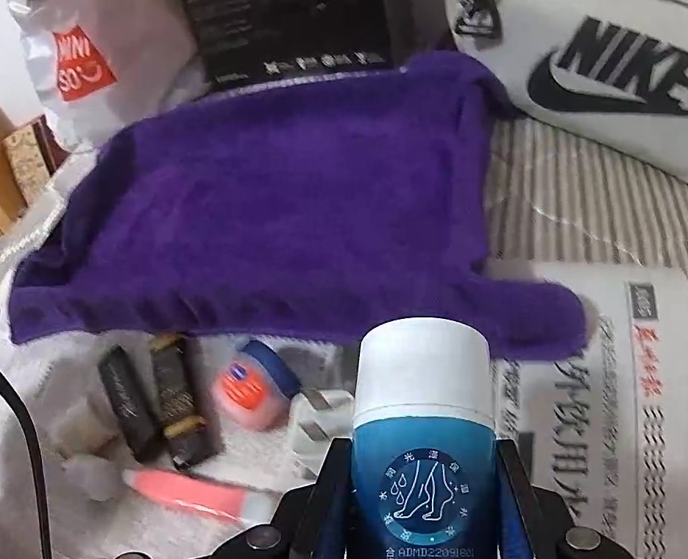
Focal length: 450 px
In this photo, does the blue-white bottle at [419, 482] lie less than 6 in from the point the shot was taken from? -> yes
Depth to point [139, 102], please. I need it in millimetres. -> roughly 443 mm
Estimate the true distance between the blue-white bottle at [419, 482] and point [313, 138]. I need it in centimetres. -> roughly 30 cm
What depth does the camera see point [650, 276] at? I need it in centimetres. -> roughly 19 cm
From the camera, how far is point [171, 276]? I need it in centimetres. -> roughly 28 cm
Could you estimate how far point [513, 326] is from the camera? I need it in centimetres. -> roughly 17 cm
